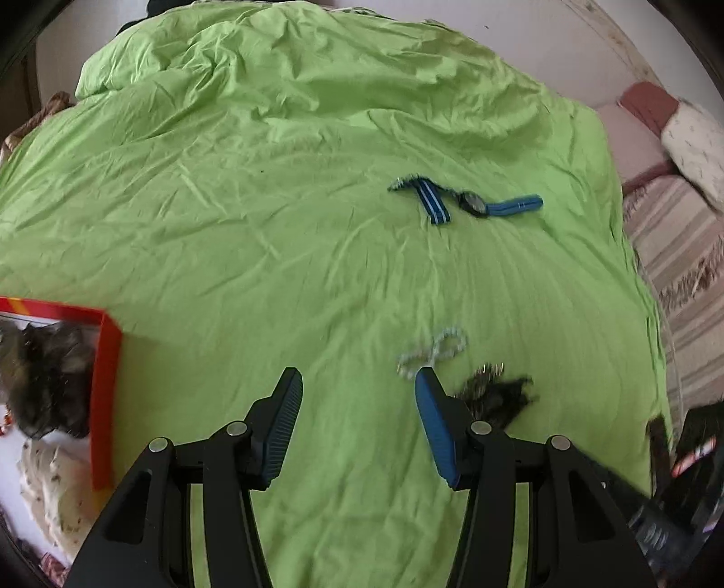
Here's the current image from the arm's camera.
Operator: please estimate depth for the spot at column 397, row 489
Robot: 5.8 inches.
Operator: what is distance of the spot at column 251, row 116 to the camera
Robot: 11.3 inches.
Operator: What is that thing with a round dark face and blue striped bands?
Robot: It's a wristwatch with a blue striped strap.
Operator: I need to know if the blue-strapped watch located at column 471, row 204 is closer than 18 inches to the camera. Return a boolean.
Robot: True
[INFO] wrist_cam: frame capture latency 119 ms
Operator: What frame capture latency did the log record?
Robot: 119 ms
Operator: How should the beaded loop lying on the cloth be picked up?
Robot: Pinch it gently and lift it slowly so the strand doesn't snag or snap.
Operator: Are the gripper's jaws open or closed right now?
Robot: They are open.
